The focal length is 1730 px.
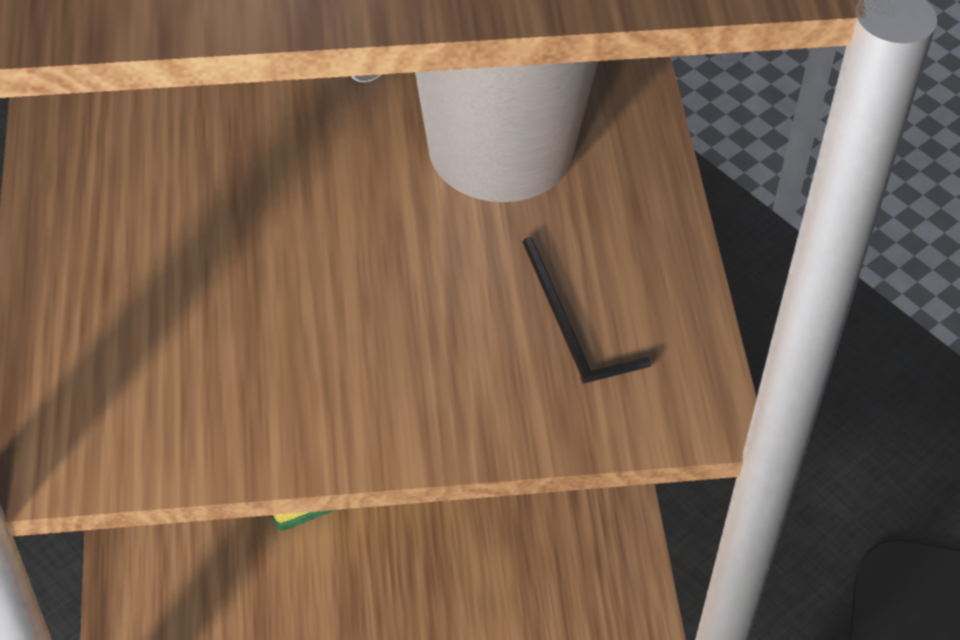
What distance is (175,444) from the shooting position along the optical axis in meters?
0.535

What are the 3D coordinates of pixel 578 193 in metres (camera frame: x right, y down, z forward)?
(0.034, -0.044, 0.602)

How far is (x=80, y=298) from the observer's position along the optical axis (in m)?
0.569

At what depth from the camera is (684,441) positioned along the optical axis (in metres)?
0.539

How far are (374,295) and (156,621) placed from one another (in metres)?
0.207

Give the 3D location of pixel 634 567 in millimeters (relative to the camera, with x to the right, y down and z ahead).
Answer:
(65, 103, 720)

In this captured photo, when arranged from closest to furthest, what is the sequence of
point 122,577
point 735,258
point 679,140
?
point 679,140, point 122,577, point 735,258

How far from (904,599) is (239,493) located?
19.87 inches

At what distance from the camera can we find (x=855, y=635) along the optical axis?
2.971ft

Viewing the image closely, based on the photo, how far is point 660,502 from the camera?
3.166ft

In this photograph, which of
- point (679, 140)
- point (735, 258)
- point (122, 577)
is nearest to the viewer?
point (679, 140)

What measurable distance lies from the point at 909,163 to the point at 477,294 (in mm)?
1838

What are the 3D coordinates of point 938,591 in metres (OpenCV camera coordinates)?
(0.245, 0.145, 0.923)

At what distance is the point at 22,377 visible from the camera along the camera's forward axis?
549mm

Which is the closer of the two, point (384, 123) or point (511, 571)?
point (384, 123)

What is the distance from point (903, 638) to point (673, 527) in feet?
0.446

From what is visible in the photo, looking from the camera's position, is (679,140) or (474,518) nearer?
(679,140)

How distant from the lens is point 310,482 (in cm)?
52.7

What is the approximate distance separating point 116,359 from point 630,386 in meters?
0.165

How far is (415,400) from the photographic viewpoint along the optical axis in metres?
0.547

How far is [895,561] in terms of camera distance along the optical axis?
933 millimetres

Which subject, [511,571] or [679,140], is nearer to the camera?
[679,140]

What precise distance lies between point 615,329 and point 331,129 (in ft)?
0.433
